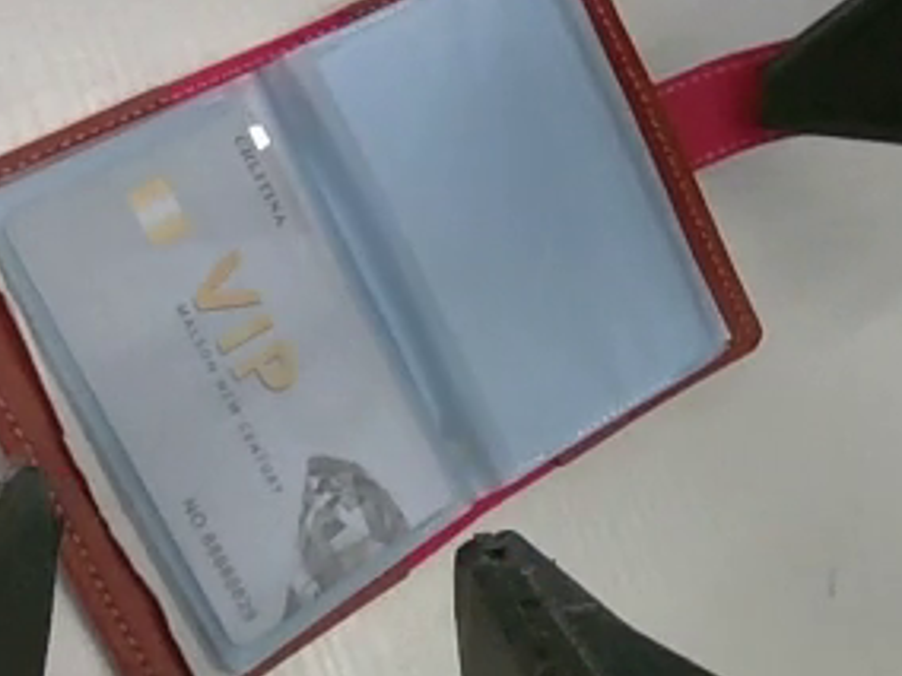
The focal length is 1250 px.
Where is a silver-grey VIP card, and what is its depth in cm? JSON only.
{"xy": [176, 255], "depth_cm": 22.4}
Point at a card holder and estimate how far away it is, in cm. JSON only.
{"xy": [309, 296], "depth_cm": 23.3}
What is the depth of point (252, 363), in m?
0.227
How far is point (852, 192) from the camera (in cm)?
32.3
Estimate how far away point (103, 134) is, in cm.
22.4
